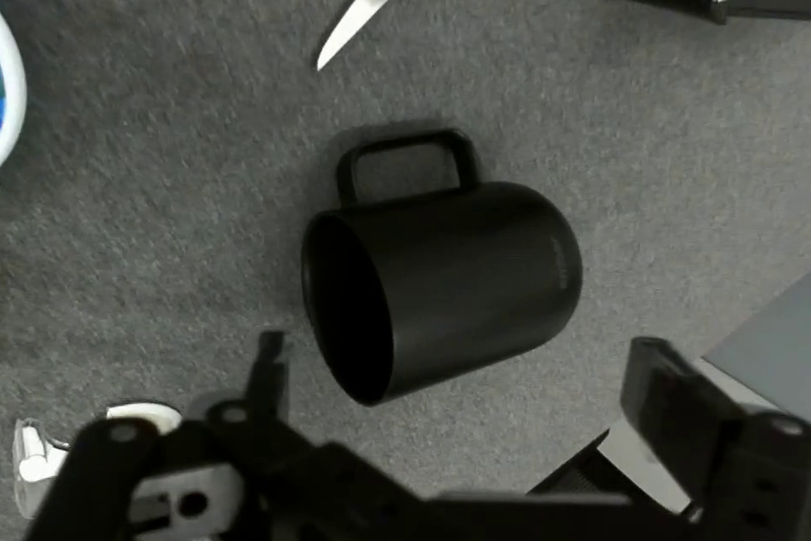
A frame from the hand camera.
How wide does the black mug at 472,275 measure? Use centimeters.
Roughly 11.9 centimeters
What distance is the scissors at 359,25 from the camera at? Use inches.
Roughly 9.8 inches
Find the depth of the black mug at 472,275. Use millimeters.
Roughly 238 millimeters
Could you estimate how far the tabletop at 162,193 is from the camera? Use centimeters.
Roughly 24.8 centimeters
